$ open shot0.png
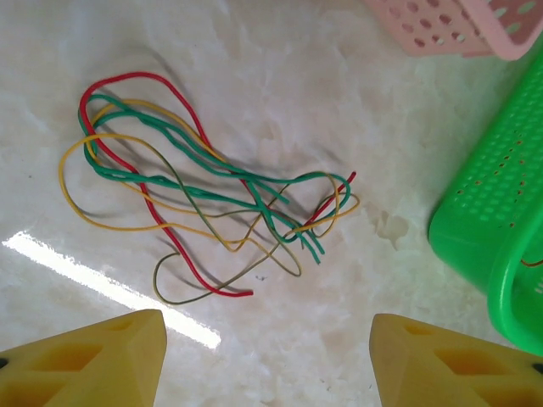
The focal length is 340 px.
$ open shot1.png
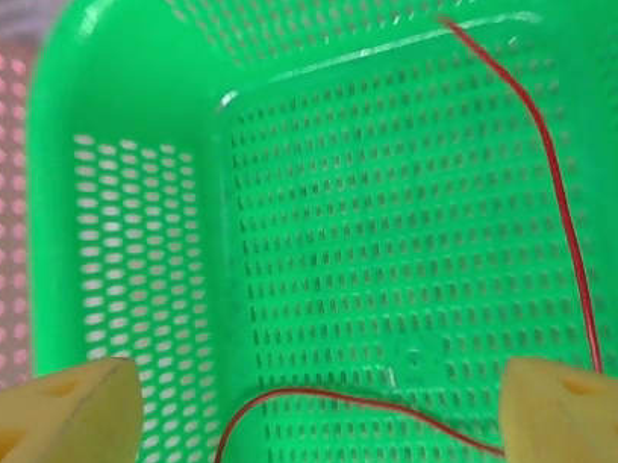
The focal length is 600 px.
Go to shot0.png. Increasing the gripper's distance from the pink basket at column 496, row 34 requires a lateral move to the left.
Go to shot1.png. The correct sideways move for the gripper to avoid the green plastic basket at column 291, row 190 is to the right.
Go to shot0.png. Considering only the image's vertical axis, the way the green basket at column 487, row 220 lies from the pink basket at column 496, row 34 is down.
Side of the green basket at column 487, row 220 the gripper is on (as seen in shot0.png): left
